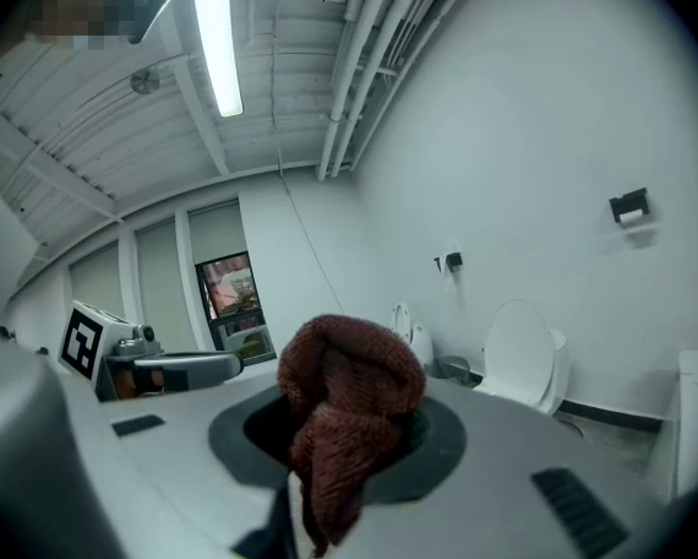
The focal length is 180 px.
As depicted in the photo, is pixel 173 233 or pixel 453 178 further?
pixel 173 233

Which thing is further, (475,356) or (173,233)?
(173,233)

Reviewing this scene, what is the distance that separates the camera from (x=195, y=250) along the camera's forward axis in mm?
1900

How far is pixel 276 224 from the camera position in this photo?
2046mm

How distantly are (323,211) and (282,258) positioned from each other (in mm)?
788

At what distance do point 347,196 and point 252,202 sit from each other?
121.8cm

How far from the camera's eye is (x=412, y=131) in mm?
1218

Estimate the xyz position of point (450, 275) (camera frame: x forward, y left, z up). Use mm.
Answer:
(1257, -734, 28)

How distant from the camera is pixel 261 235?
198.4cm

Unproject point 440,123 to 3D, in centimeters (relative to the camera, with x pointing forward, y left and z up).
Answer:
(97.0, -64.4, 106.8)

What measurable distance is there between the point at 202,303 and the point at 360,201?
2432 millimetres

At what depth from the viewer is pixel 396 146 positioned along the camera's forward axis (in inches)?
57.23

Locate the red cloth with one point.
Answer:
(350,414)

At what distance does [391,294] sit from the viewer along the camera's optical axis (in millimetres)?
2308

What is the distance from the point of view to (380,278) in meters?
2.30

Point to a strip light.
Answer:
(214, 34)

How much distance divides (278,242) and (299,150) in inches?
48.29

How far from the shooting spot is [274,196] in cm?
207.7

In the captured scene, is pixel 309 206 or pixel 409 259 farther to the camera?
pixel 309 206
